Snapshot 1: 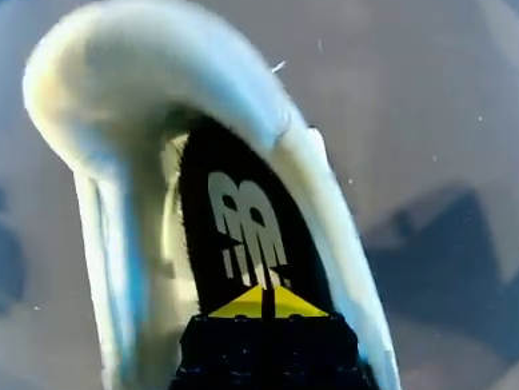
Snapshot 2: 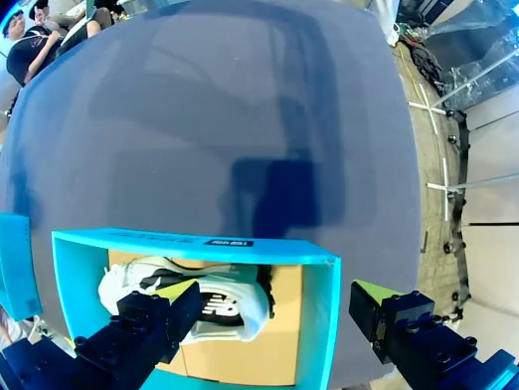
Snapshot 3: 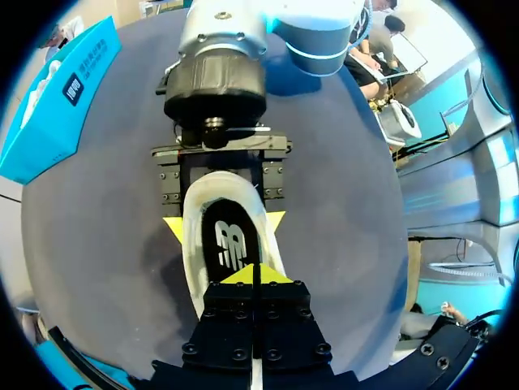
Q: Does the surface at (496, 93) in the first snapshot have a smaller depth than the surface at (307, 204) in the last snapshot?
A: yes
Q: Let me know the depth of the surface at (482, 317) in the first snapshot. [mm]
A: around 133mm
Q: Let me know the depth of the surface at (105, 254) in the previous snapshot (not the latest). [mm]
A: around 301mm
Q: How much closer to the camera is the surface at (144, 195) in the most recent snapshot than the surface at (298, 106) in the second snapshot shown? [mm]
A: 155mm
